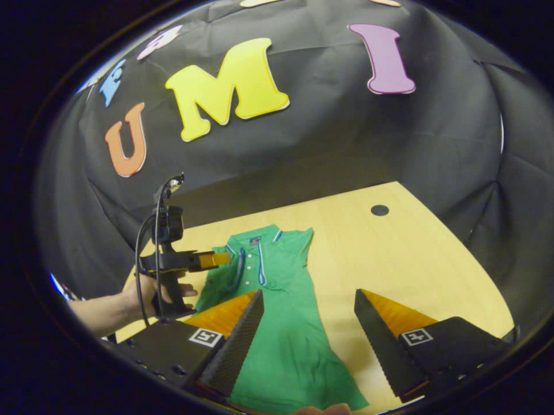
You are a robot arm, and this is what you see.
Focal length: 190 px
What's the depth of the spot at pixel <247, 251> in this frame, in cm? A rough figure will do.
That's 50 cm.
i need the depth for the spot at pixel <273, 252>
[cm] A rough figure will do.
That's 47 cm.
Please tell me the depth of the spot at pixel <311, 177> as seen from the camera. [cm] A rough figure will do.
I'd say 57 cm.
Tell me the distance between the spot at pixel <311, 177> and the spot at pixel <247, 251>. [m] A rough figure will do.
Looks like 0.32 m.
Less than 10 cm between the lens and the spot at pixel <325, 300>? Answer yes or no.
No.
